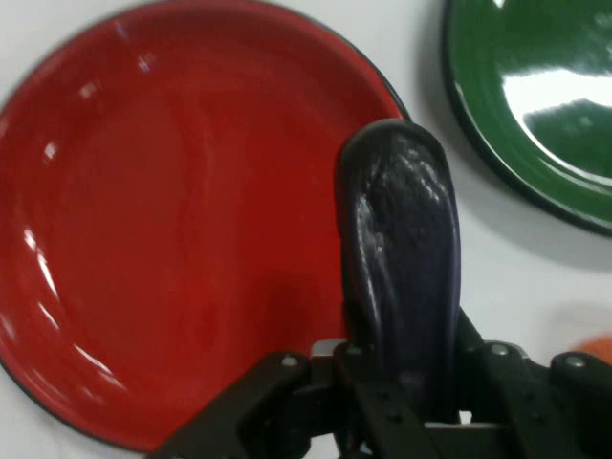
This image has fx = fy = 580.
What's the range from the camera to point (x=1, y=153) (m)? Estimated at 0.309 m.
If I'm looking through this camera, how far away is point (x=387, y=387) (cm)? Roughly 11.4 cm.
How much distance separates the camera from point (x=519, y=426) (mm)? About 98 mm.
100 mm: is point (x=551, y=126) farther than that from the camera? Yes.
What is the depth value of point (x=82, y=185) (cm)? 32.1 cm.
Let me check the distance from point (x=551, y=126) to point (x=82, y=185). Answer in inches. Around 10.0 in.
